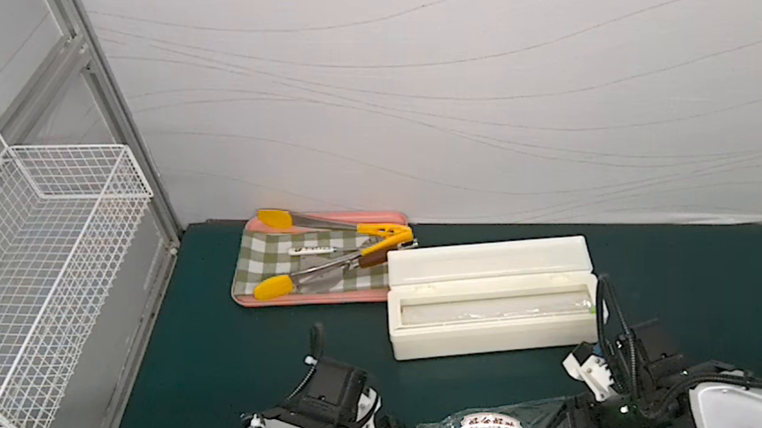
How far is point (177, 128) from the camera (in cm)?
107.3
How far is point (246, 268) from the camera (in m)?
1.146
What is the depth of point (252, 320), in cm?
109.0
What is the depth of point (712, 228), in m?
1.252
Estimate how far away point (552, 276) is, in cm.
105.8
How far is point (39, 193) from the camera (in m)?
0.816
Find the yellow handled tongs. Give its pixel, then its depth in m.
(374, 243), 1.164 m
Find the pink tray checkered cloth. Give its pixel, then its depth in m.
(315, 260), 1.163 m
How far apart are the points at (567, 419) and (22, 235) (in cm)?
70.4
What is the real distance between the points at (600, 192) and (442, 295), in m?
0.396
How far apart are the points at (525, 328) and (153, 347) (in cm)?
60.5
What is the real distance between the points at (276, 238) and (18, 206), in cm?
45.8
